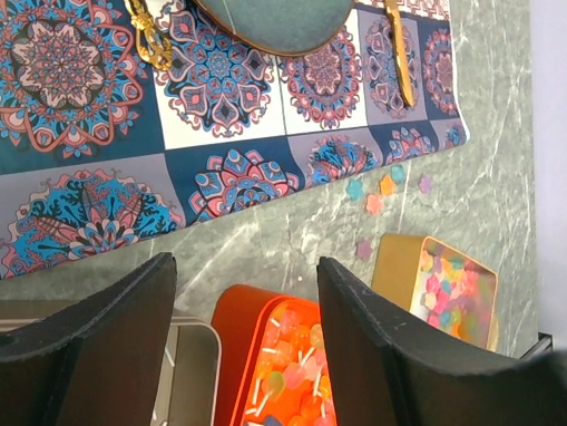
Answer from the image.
Query: 3cm forward along the gripper axis — would that still leave it short of the orange tray at 246,310?
A: Yes
B: No
Result: A
